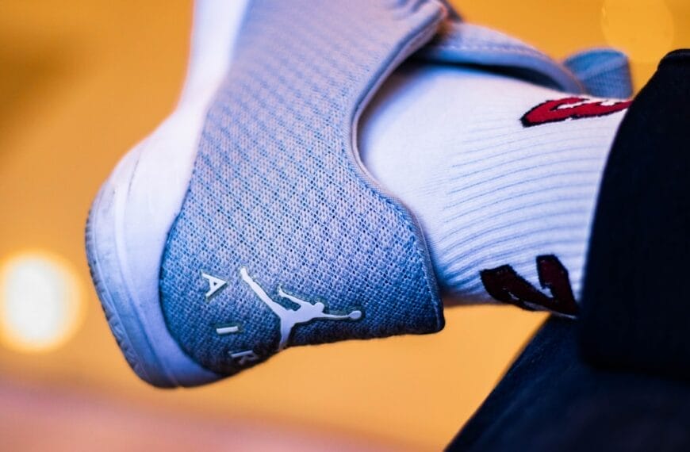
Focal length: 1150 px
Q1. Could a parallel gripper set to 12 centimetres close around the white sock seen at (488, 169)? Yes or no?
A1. Yes

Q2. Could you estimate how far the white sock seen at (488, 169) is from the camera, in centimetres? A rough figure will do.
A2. Depth: 42 centimetres.

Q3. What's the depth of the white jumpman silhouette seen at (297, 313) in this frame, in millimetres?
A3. The white jumpman silhouette seen at (297, 313) sits about 425 millimetres away.

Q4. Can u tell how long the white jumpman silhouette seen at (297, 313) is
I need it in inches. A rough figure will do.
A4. 2 inches end to end.

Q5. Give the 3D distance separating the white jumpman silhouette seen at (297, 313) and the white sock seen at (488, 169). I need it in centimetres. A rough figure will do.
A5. Just about 9 centimetres.

